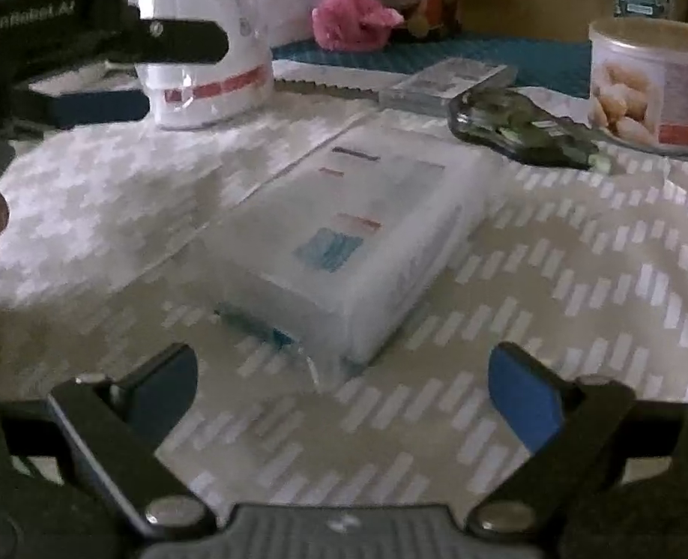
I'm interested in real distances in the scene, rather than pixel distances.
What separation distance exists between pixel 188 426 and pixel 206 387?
0.015 m

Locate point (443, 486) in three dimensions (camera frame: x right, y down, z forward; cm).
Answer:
(2.5, 5.3, 13.4)

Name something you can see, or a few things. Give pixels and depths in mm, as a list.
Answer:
- dark tape dispenser [521, 124]: 258 mm
- snack can [659, 83]: 226 mm
- patterned tablecloth [618, 278]: 178 mm

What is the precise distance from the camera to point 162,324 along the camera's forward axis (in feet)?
0.642

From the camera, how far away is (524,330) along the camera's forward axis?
0.170 m

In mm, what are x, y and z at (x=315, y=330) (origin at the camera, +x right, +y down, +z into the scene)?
(-8, 15, 159)

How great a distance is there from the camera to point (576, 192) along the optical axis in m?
0.225

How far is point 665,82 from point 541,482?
0.775 ft

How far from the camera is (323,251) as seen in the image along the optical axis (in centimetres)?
16.3

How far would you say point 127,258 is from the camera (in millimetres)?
233

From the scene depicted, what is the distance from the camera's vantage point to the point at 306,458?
5.75 inches

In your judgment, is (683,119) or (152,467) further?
(683,119)

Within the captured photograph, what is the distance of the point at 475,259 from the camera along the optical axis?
200 millimetres

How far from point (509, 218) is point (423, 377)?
86 millimetres

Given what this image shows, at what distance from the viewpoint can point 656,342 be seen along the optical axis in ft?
0.504

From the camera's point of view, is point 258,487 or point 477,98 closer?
point 258,487

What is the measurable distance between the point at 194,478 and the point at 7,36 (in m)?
0.144

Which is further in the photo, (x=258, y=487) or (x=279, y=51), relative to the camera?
(x=279, y=51)
